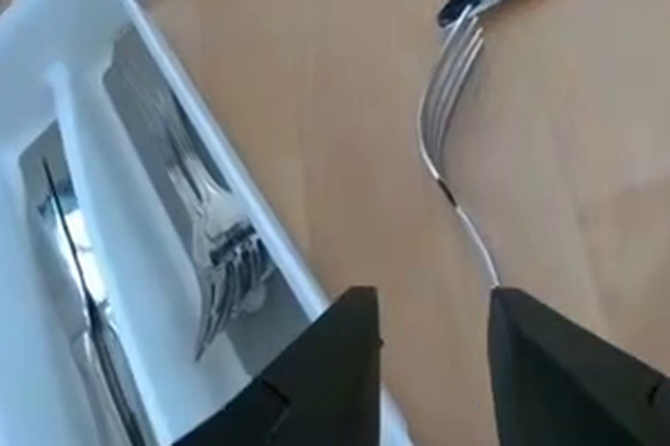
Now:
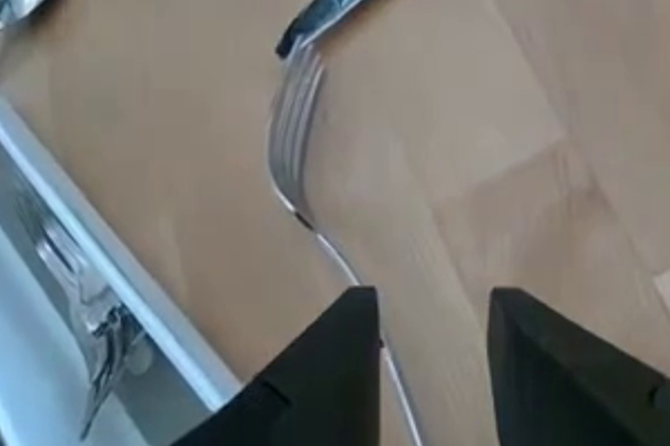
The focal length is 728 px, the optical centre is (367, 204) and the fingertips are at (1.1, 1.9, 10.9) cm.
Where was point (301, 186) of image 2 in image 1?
[441, 156]
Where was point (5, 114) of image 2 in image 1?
[158, 37]
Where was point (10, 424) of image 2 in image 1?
[126, 330]
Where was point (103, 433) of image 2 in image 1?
[214, 361]
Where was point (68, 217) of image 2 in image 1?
[213, 145]
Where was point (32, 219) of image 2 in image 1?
[167, 142]
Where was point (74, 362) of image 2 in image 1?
[189, 285]
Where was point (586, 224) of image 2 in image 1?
out of view
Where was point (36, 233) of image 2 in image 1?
[170, 156]
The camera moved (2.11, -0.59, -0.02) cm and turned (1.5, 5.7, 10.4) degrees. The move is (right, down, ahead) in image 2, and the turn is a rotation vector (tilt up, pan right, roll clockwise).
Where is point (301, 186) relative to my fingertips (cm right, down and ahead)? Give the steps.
Match in image 1: (441, 156)
Lens distortion: small
With the camera's turn undone = (441, 156) rotated by (-1.5, -5.7, -10.4) degrees = (361, 169)
Shift in x = 361 - 301 = 60 px
Pixels from centre = 361 - 367 = -6 px
Depth = (focal length * move right - pixels from centre * move ahead) / shift = (728 * 2.11 - (-6) * (-0.02)) / 60 = (1536.08 - 0.12) / 60 = 1535.96 / 60 = 25.6 cm
Right of the camera = (x - centre x) * depth / focal length = (301 - 367) * 25.6 / 728 = -2.3 cm
Down from the camera = (y - centre y) * depth / focal length = (186 - 204) * 25.6 / 728 = -0.6 cm
Offset = (right, down, depth) - fingertips = (-2.3, -0.6, 25.6) - (1.1, 1.9, 10.9) = (-3.4, -2.5, 14.7) cm
Is that point where the fingertips would close? no
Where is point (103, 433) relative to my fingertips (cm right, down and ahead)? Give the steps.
Match in image 1: (214, 361)
Lens distortion: small
With the camera's turn undone = (214, 361) rotated by (-1.5, -5.7, -10.4) degrees = (170, 418)
Shift in x = 170 - 103 = 67 px
Pixels from centre = 170 - 367 = -197 px
Depth = (focal length * move right - pixels from centre * move ahead) / shift = (728 * 2.11 - (-197) * (-0.02)) / 67 = (1536.08 - 3.94) / 67 = 1532.14 / 67 = 22.9 cm
Right of the camera = (x - centre x) * depth / focal length = (103 - 367) * 22.9 / 728 = -8.3 cm
Down from the camera = (y - centre y) * depth / focal length = (433 - 204) * 22.9 / 728 = 7.2 cm
Offset = (right, down, depth) - fingertips = (-8.3, 7.2, 22.9) - (1.1, 1.9, 10.9) = (-9.4, 5.3, 12.0) cm
Is that point where the fingertips would close? no
